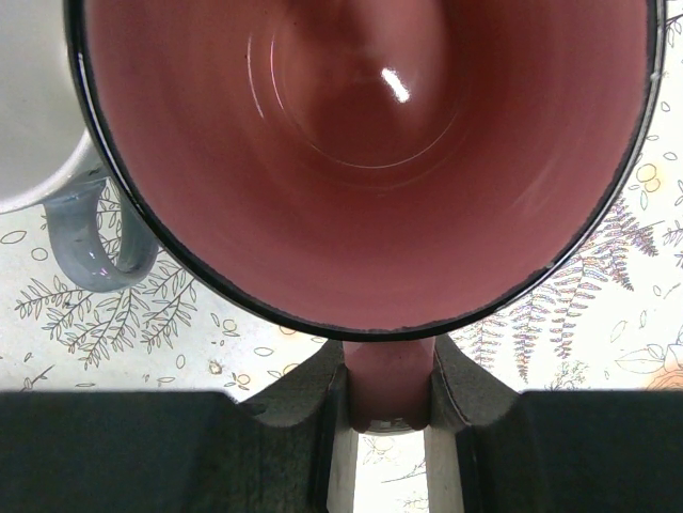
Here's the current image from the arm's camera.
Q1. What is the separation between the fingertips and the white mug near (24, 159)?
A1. 112 millimeters

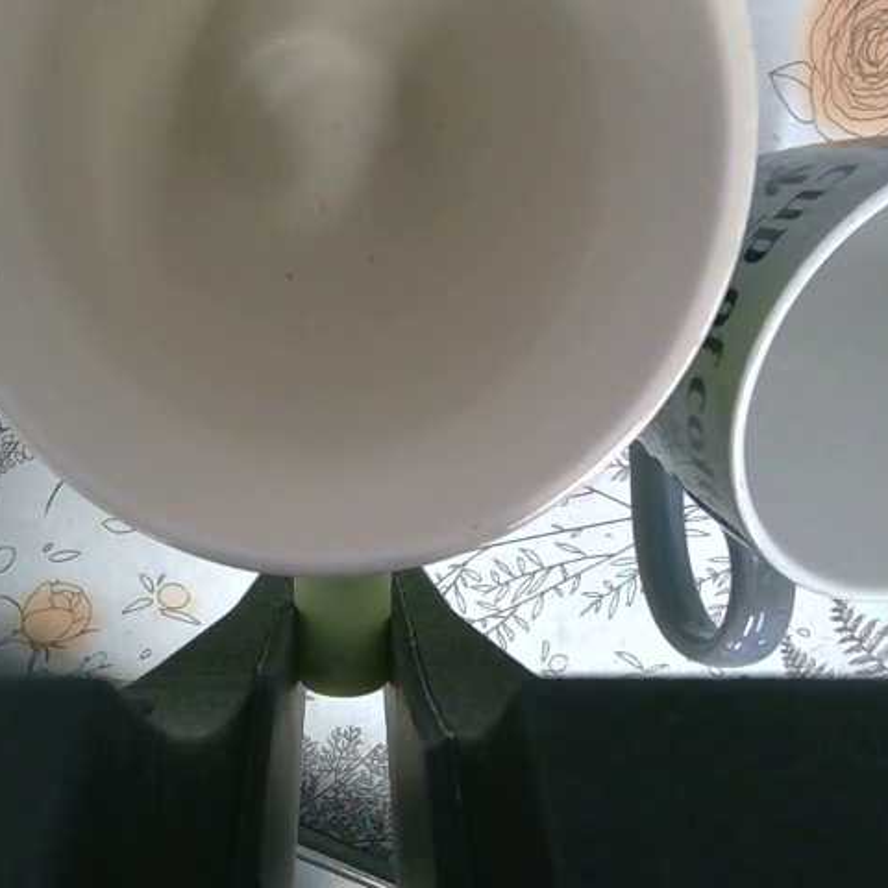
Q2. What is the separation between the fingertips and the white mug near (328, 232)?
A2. 59 millimeters

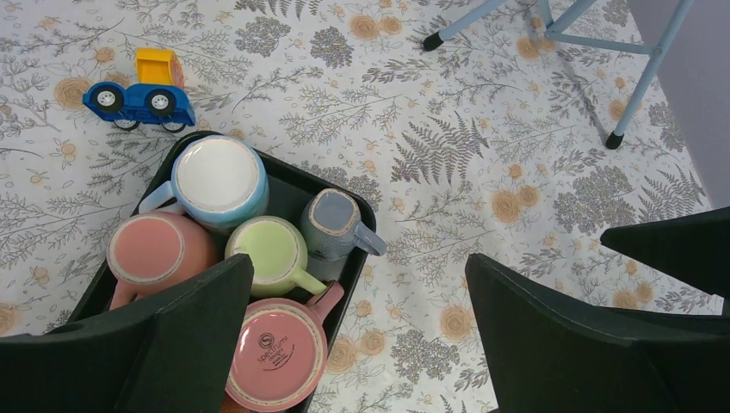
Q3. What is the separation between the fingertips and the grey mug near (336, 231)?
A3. 197 millimeters

